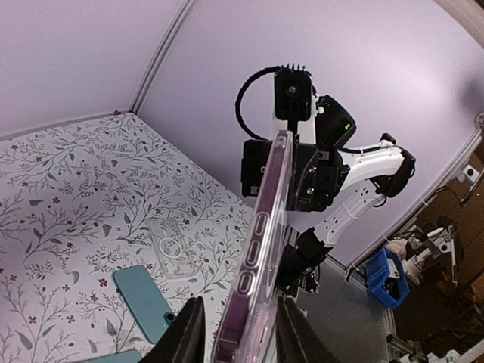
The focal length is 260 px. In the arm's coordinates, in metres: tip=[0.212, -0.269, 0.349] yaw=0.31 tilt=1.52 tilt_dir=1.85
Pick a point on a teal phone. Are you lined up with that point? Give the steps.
Teal phone: at (148, 306)
Where the gripper would land, going straight down: (240, 308)
Error right in the image ~ 0.024 m, after correcting for the viewing angle (in raw pixels, the point is left of the landing spot)
Error up in the image ~ 0.175 m
Image right, in the arm's axes = (cos(yaw), sin(yaw)) = (cos(0.31), sin(0.31)) = (0.952, 0.305)
Image up, in the arm's axes = (-sin(yaw), cos(yaw)) = (-0.305, 0.952)
Move = error right * image right + error up * image up = 0.024 * (0.952, 0.305) + 0.175 * (-0.305, 0.952) = (-0.031, 0.174) m
Goal = tip + move = (0.212, -0.269) + (-0.031, 0.174) = (0.181, -0.095) m
Distance to move = sqrt((-0.031)**2 + 0.174**2) = 0.177 m
Lined up (within 0.02 m)? 0.177 >= 0.02, so no
